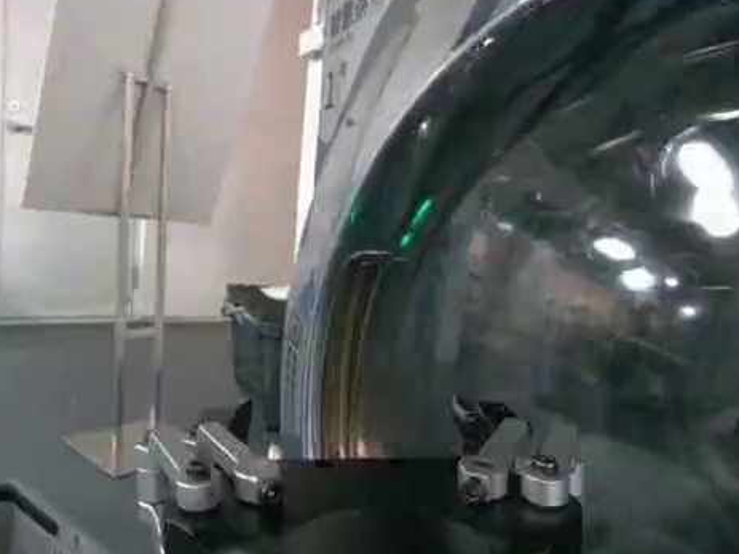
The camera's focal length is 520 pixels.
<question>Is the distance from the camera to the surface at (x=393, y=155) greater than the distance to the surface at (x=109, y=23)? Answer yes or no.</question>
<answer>No.</answer>
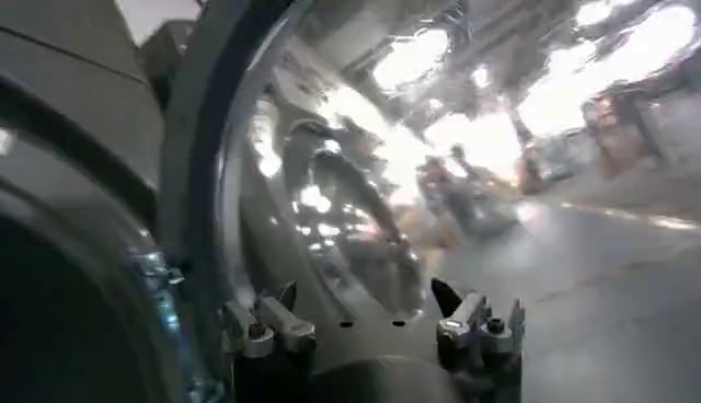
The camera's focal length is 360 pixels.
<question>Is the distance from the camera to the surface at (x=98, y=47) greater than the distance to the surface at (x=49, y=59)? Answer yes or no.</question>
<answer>Yes.</answer>
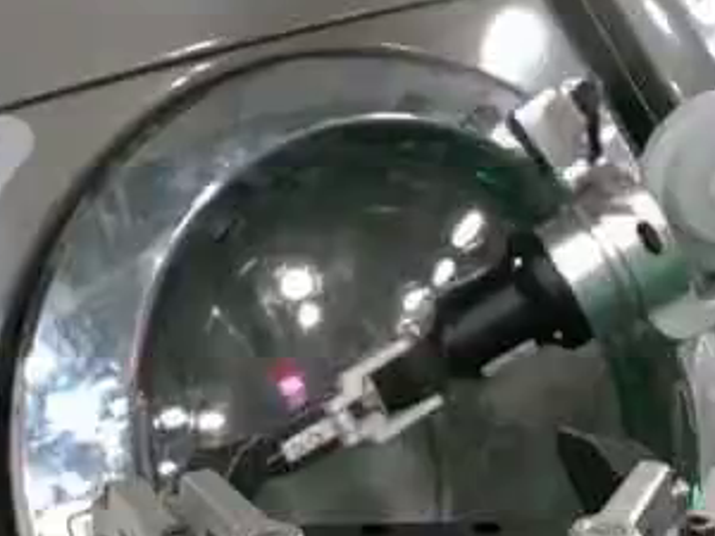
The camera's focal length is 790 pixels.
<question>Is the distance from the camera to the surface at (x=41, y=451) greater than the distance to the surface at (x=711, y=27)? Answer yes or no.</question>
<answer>No.</answer>
